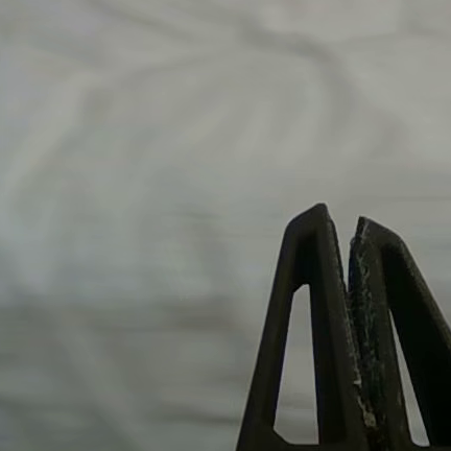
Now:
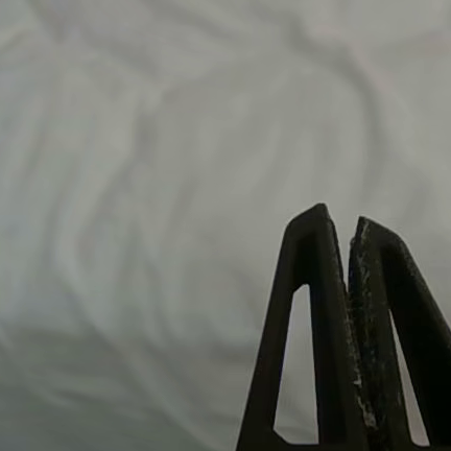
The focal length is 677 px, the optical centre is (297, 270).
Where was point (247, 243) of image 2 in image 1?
[207, 187]
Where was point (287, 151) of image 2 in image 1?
[247, 108]
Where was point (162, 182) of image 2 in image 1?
[112, 140]
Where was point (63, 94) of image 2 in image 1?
[7, 74]
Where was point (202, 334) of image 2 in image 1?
[153, 292]
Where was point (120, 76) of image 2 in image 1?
[70, 62]
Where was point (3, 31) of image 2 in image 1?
out of view
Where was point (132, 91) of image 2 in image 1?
[82, 72]
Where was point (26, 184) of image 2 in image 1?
out of view
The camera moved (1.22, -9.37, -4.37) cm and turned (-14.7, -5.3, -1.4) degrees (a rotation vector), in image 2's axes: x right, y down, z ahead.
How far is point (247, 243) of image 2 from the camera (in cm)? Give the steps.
Same point in image 1: (207, 187)
Lens distortion: small
Without the rotation = (207, 187) rotated by (14.7, 5.3, 1.4) degrees = (271, 1)
Parallax in y = 1 - 243 = -242 px
Pixels from centre = 1 - 270 = -269 px
Depth = (focal length × move down - pixels from centre × move ahead) / parallax = (677 × (-9.37) - (-269) × (-4.37)) / (-242) = (-6343.49 - 1175.53) / (-242) = -7519.02 / (-242) = 31.1 cm
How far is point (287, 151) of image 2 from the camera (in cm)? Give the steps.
Same point in image 1: (247, 108)
Lens distortion: small
Without the rotation = (247, 108) rotated by (14.7, 5.3, 1.4) degrees = (315, -92)
Parallax in y = -92 - 151 = -243 px
Pixels from centre = -92 - 270 = -362 px
Depth = (focal length × move down - pixels from centre × move ahead) / parallax = (677 × (-9.37) - (-362) × (-4.37)) / (-243) = (-6343.49 - 1581.94) / (-243) = -7925.43 / (-243) = 32.6 cm
